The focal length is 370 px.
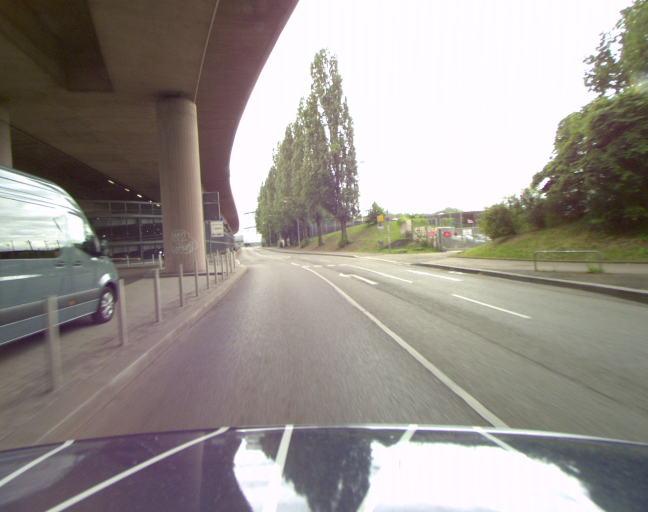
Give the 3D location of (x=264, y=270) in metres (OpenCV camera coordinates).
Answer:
(-3.56, 0.81, 20.80)

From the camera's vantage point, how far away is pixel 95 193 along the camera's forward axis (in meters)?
49.5

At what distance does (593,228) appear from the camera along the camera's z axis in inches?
673

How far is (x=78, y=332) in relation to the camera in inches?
260

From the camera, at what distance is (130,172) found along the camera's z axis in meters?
33.1

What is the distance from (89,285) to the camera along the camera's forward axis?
609cm

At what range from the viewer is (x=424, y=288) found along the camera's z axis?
41.0ft

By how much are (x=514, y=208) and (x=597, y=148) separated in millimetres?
5949

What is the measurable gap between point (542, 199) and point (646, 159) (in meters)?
6.43

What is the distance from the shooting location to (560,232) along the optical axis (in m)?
18.6

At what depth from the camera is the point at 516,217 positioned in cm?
2193

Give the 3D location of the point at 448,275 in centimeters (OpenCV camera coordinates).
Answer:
(526, 83, 1651)

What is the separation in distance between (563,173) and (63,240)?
18.4 metres

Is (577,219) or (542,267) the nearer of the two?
(542,267)

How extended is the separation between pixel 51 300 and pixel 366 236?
138 ft

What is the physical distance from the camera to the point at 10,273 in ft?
13.8

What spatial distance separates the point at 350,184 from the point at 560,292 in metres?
35.8

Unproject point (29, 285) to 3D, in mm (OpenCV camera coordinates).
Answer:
(-3958, 404, 4557)

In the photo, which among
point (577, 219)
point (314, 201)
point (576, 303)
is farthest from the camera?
point (314, 201)

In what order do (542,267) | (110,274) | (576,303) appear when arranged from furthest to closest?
(542,267) → (576,303) → (110,274)

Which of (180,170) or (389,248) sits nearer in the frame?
(180,170)

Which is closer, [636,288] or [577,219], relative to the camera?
[636,288]

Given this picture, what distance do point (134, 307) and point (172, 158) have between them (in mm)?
10071
